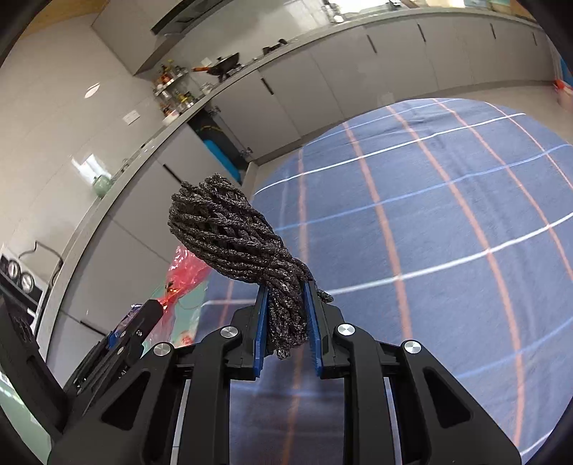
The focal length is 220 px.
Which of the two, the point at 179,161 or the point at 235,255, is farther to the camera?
the point at 179,161

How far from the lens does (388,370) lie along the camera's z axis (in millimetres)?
62

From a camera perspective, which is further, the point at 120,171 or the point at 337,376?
the point at 120,171

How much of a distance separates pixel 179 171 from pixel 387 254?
3.590 feet

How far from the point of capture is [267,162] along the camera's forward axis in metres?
1.817

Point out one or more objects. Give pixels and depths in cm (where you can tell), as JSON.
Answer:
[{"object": "pink bag", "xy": [186, 272]}, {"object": "tablecloth", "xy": [448, 215], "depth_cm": 17.0}]

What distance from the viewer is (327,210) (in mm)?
255

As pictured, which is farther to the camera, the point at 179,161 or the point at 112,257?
the point at 179,161

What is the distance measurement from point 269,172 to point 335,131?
1.405 metres

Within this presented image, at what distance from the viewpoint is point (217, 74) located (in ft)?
4.510

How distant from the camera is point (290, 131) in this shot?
1.595 meters

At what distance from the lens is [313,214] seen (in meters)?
0.262

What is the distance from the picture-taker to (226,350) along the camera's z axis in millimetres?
71

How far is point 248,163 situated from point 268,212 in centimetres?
166.2

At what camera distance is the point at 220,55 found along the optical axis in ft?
4.860

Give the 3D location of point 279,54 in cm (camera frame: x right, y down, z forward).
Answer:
(-2.7, -120.0, 110.5)

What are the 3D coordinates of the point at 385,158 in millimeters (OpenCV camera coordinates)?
(134, -100, 256)

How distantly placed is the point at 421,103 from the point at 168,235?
0.983m
